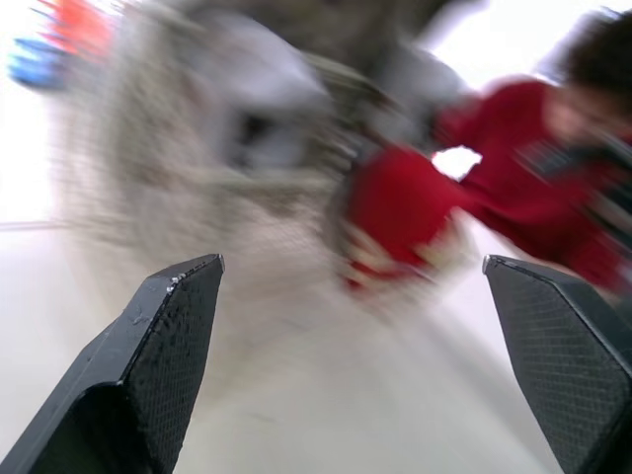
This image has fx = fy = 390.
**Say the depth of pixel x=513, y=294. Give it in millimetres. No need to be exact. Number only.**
89

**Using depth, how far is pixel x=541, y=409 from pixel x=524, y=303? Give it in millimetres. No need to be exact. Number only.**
21

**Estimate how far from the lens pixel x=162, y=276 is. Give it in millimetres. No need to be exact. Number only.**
76

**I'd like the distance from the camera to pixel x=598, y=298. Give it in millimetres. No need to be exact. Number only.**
69

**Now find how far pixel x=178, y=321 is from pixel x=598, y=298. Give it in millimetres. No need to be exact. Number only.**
77

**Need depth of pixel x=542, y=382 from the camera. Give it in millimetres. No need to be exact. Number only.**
76

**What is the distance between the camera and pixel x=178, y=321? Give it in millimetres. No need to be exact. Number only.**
72

